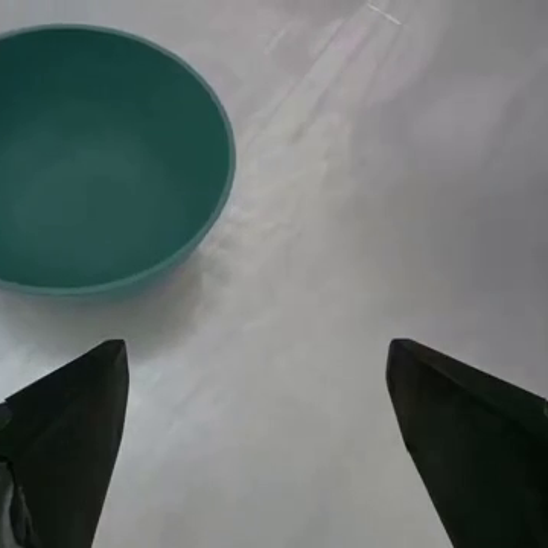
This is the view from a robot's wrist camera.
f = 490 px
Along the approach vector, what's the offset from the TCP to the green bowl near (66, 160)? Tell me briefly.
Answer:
Around 0.188 metres forward.
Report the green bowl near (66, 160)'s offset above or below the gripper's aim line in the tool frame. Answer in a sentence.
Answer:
Offset is 0.024 metres up.
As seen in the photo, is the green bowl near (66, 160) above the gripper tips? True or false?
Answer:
True.
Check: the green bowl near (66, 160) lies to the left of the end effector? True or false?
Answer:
true
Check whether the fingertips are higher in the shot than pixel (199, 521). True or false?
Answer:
True.
